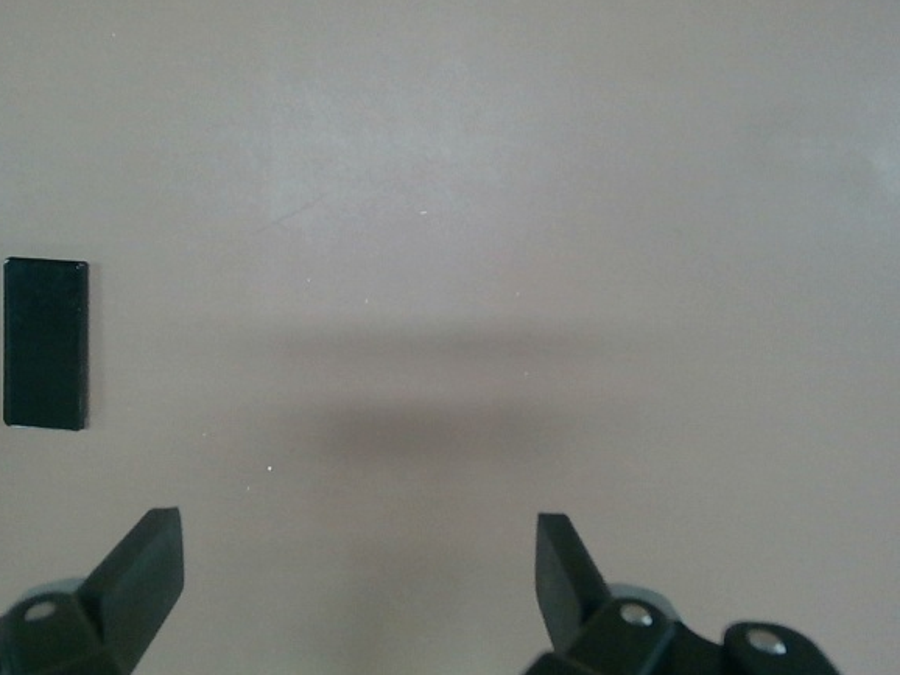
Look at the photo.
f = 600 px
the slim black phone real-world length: 15.3 cm.
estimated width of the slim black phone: 7.3 cm.
